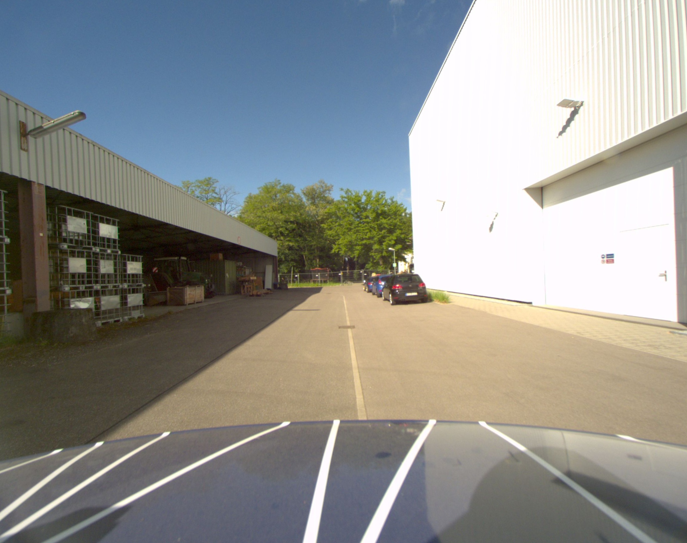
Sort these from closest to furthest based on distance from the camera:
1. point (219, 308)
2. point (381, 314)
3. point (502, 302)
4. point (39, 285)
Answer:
1. point (39, 285)
2. point (381, 314)
3. point (502, 302)
4. point (219, 308)

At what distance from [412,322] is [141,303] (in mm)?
9722

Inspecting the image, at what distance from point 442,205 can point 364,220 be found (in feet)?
74.5

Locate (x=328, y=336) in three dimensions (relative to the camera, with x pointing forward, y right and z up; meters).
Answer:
(8.03, -0.43, -1.85)

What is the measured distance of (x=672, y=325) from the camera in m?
6.66

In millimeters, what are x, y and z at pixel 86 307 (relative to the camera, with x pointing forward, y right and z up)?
(8037, -7443, -1032)

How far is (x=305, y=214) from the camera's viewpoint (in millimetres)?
43302

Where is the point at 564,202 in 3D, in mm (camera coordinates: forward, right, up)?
(9779, 7417, 2303)

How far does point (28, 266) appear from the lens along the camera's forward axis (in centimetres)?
677

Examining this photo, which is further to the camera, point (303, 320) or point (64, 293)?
point (303, 320)

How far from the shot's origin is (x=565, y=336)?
6557 millimetres

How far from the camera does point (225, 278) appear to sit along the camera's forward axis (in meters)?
22.5

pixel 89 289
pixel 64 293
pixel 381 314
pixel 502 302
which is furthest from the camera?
pixel 502 302

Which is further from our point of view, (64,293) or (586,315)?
(586,315)

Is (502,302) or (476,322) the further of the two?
(502,302)

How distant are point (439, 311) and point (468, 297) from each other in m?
4.91

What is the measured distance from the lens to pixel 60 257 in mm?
8292

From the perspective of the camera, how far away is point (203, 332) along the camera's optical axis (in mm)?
8459

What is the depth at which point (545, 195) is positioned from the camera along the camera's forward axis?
10.6m

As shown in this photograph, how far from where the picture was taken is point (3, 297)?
7304 millimetres

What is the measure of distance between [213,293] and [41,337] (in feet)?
45.0

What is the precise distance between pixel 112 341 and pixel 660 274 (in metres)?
13.7

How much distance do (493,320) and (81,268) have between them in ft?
40.4
